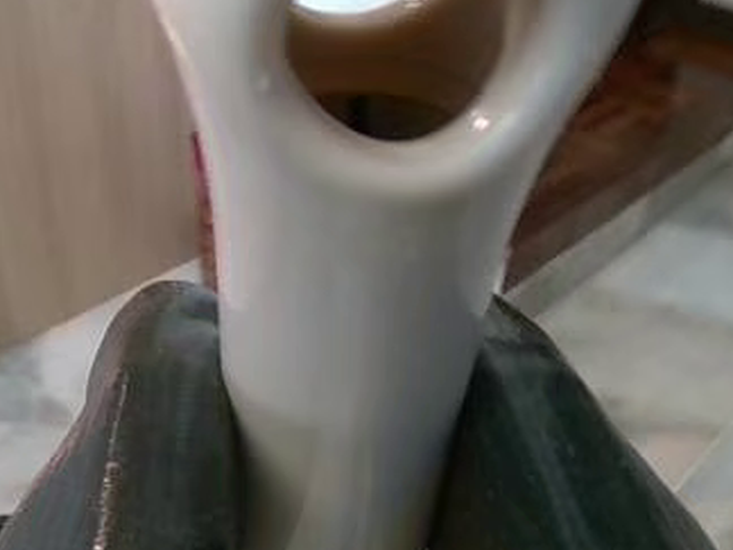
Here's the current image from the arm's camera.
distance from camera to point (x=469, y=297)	66 mm.
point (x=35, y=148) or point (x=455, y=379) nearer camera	Point (x=455, y=379).
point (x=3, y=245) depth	1121 mm.
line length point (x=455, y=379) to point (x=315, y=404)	11 mm.
